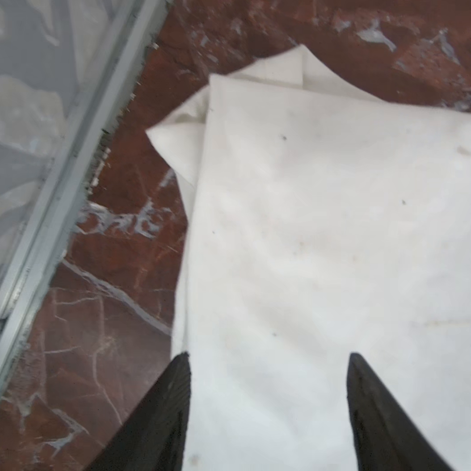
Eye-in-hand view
> how far sideways is the white t-shirt at 375,237 from the tool tip
Reply in plain English.
About 63 millimeters right, I think.
> how much further does the gripper need to advance to be level with the white t-shirt at 375,237
Reply in plain English.
Around 84 millimeters to go.
